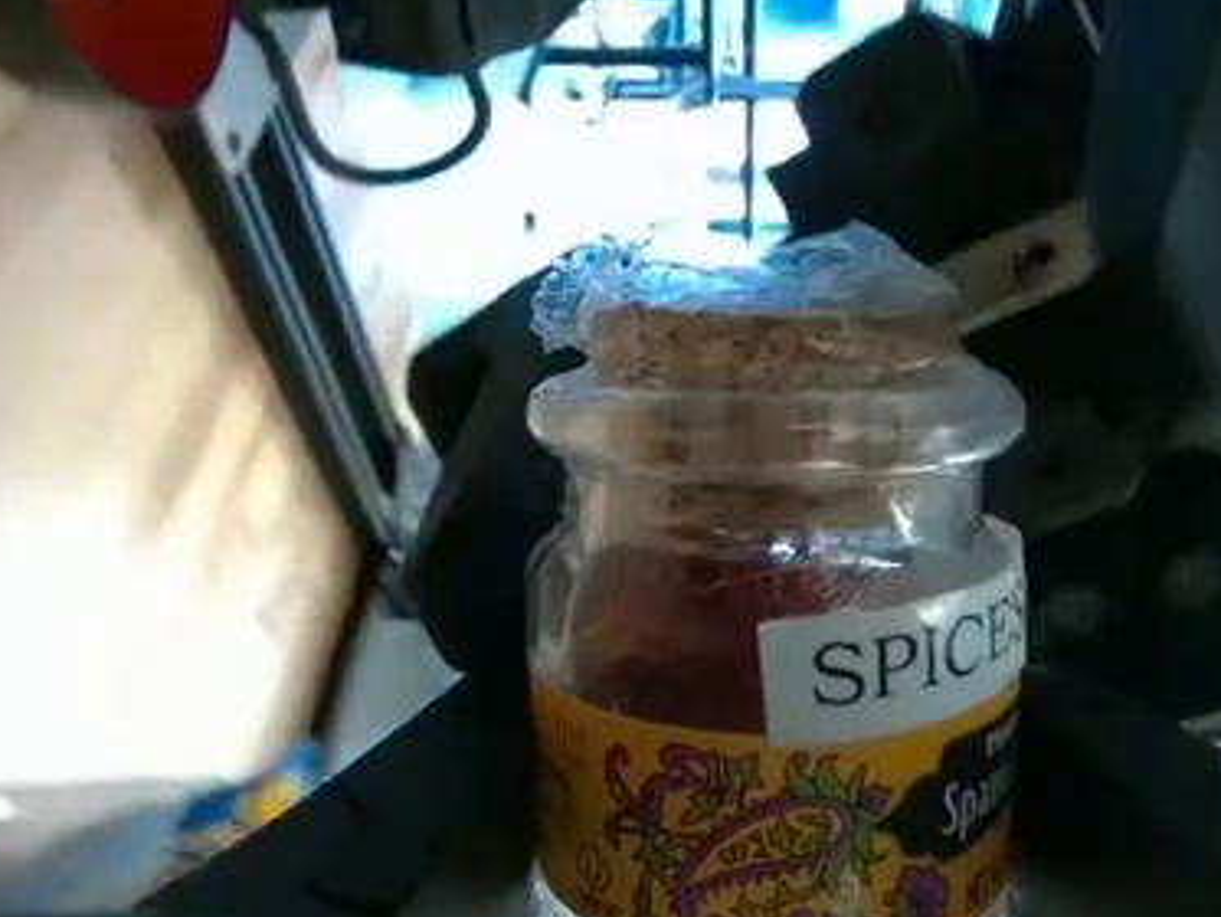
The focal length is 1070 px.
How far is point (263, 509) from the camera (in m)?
0.541
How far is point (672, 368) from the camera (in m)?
0.078
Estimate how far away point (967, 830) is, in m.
0.084
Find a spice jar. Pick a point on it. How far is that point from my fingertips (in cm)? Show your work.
Where the fingertips would meet: at (779, 702), depth ≈ 10.9 cm
Spice jar: at (780, 627), depth ≈ 7.7 cm
Forward = object depth − fingertip depth = 7.7 − 10.9 = -3.2 cm
Right of the fingertips ≈ -0.3 cm
Down from the fingertips ≈ -1.1 cm
Straight-line distance = √(forward² + right² + down²) = √((-3.2)² + (-0.3)² + (-1.1)²) = 3.4 cm
